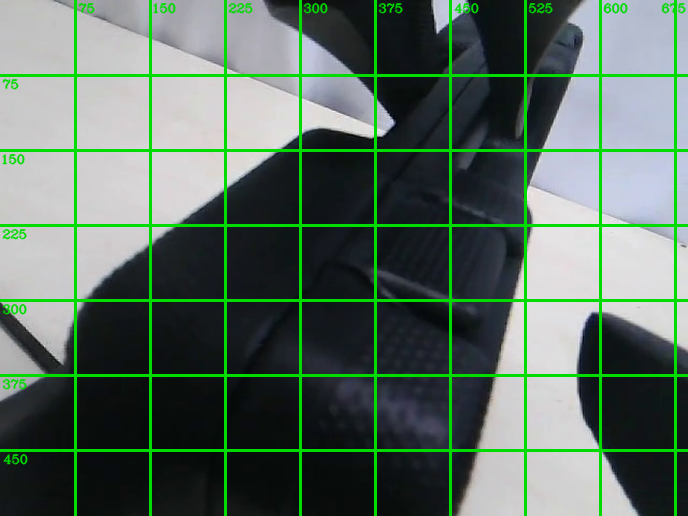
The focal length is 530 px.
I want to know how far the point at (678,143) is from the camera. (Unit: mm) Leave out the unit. 562
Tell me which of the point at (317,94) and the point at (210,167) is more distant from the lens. point at (317,94)
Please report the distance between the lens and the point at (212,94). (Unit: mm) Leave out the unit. 607
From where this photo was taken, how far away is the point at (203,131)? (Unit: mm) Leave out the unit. 540
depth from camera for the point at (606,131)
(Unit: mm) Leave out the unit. 574
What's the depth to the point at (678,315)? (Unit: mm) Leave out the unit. 555
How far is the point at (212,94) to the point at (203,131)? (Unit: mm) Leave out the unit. 88
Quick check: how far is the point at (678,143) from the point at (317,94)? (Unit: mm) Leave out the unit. 395
